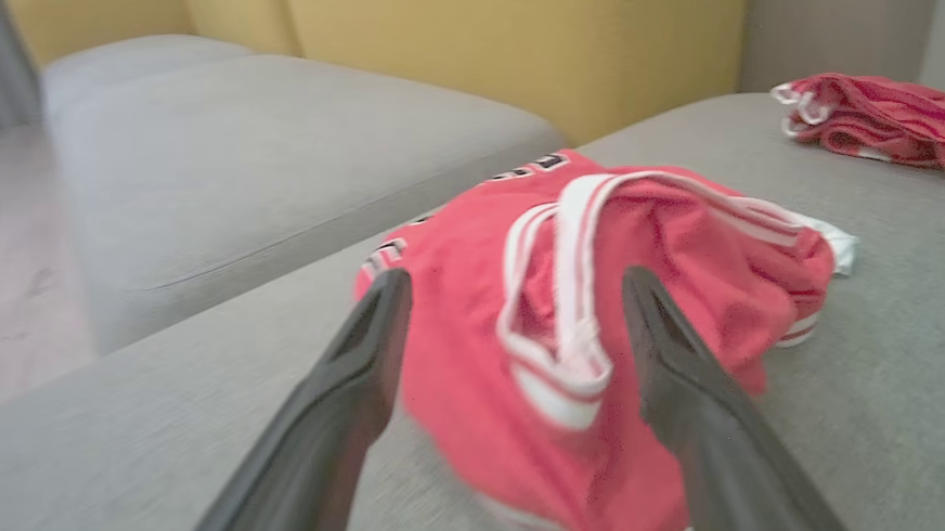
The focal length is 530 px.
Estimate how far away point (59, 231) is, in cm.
144.3
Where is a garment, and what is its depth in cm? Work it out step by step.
Pixel: (879, 118)
Opposite edges: (896, 162), (910, 84)
Span in the image = √((910 − 896)² + (162 − 84)²) = 79 px
Real span ≈ 5.7 cm
Distance = focal length × real span / span in the image = 530 × 5.7 / 79 = 38.2 cm
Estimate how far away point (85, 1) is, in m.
2.09
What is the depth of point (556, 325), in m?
0.15
